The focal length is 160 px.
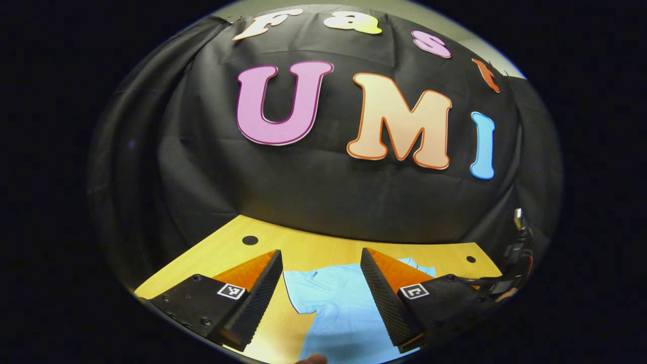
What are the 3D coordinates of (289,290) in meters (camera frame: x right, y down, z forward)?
(-0.076, 0.274, 0.286)

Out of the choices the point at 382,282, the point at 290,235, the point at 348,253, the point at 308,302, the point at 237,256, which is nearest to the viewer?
the point at 382,282

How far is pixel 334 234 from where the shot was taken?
20.88 inches

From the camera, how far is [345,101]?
15.17 inches

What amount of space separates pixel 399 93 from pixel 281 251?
632 millimetres

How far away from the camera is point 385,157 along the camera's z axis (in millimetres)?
414

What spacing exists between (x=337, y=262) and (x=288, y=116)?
0.489 metres

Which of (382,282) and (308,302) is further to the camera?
(308,302)

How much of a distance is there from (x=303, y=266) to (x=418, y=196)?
0.410 m

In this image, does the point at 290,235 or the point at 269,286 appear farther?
the point at 290,235

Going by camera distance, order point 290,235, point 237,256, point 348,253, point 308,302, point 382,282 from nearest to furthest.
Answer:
point 382,282 < point 308,302 < point 237,256 < point 348,253 < point 290,235

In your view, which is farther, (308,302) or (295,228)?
(295,228)

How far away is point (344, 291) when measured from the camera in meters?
0.293

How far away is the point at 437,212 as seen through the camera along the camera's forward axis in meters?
0.443

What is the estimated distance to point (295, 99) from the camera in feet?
1.265

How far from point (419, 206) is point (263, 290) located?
1.658 ft

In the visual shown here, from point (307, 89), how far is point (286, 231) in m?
0.515

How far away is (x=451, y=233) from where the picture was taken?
468 millimetres

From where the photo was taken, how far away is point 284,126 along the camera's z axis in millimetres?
414

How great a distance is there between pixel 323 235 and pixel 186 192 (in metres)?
0.602

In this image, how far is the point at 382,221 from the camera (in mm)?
487

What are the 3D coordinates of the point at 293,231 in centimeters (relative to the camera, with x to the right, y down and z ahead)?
(-10.5, 18.7, 53.5)

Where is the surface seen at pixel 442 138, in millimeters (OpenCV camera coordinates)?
(362, -160, 374)
